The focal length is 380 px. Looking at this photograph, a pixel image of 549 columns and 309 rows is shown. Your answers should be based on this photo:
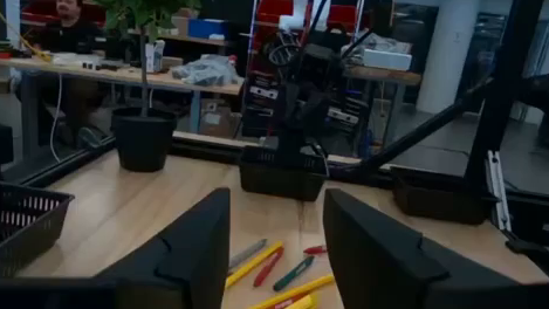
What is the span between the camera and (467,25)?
423.9 centimetres

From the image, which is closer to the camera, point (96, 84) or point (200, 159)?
point (200, 159)

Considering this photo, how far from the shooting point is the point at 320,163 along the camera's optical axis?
0.673 metres

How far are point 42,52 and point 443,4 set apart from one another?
12.992ft

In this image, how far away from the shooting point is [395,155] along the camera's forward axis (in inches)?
30.06

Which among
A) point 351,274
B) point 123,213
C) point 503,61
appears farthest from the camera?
point 503,61

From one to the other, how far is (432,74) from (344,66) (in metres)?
4.154

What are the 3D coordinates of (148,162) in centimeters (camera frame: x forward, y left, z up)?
(66.3, 22.6, -1.3)

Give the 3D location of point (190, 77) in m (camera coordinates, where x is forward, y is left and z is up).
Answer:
(2.296, 0.521, 0.472)

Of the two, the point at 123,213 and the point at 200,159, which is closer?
the point at 123,213

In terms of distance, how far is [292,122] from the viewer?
555 millimetres

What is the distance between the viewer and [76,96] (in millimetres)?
3064

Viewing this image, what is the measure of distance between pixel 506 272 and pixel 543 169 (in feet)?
13.017

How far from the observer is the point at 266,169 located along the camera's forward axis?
63.4 cm

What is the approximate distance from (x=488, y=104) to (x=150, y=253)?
2.550ft

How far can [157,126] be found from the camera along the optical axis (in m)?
0.640

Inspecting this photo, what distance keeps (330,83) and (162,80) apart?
2028 millimetres

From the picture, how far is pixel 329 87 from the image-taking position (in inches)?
22.84

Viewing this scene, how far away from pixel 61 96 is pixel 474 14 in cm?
423.2

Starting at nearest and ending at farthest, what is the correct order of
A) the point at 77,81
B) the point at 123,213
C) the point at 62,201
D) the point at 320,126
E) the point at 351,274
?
the point at 351,274, the point at 62,201, the point at 123,213, the point at 320,126, the point at 77,81

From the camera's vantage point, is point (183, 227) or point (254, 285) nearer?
point (183, 227)

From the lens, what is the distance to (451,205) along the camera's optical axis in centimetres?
65.5

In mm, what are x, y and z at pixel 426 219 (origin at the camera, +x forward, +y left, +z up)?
(656, -254, -109)
